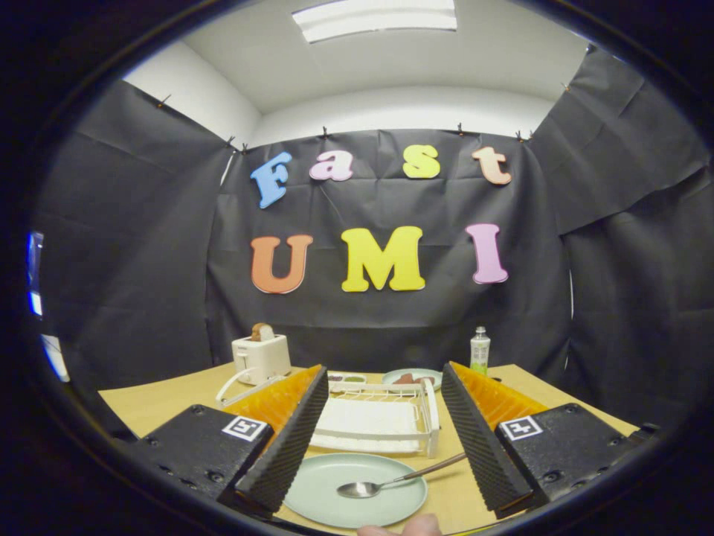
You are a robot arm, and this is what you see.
Question: Which one is deeper in the image, the white toaster at (x=262, y=357) or the spot at pixel (x=321, y=175)? Answer in a sentence.
Answer: Checking the spot at pixel (x=321, y=175) against the white toaster at (x=262, y=357), the farther from the camera turns out to be the spot at pixel (x=321, y=175).

Question: From this vantage point, how far off is the spot at pixel (x=483, y=361)? No need to be exact. Answer in a sentence.
Answer: Seen from the camera, the spot at pixel (x=483, y=361) lies at a depth of 58 cm.

Question: Give the range difference of the spot at pixel (x=538, y=319) relative to the spot at pixel (x=451, y=444). No need to be exact. Answer in a sentence.
Answer: Compared with the spot at pixel (x=451, y=444), the spot at pixel (x=538, y=319) is farther from the lens by 52 cm.

